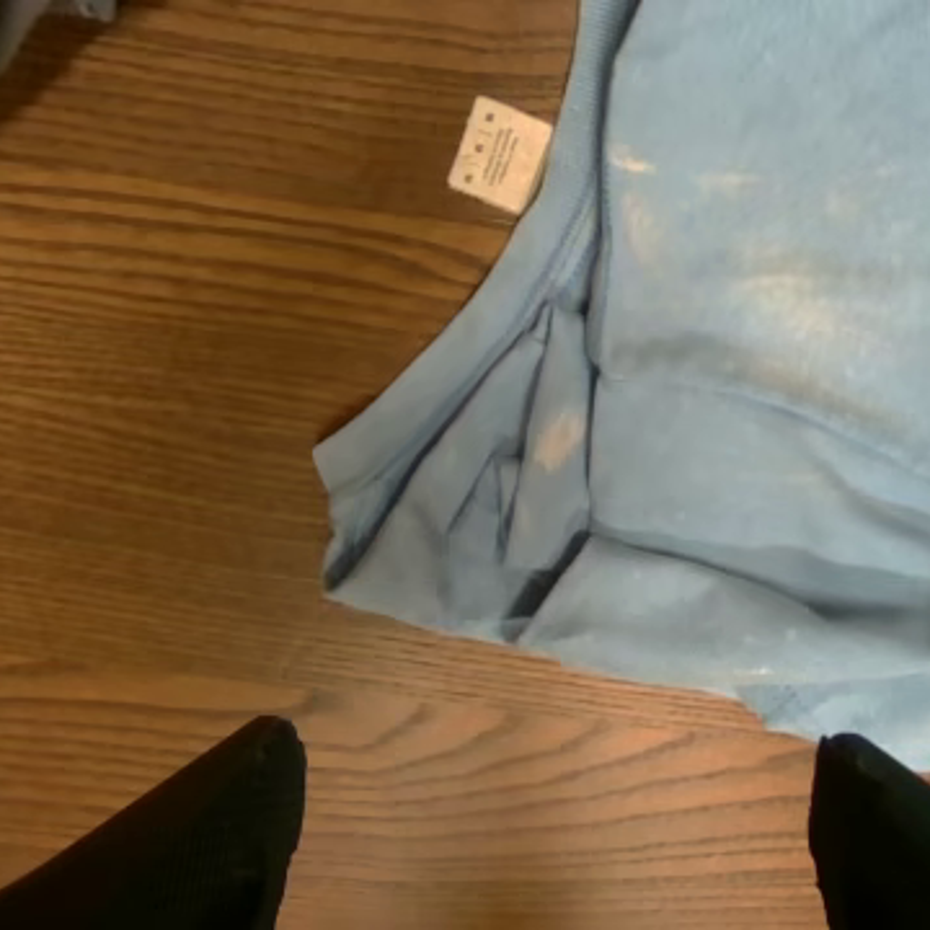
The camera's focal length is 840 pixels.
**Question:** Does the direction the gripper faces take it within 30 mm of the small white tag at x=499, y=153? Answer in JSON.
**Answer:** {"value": false}

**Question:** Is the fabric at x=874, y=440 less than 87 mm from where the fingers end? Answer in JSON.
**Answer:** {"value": false}

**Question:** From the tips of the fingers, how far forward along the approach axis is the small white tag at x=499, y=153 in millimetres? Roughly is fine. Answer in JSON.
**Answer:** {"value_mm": 184}

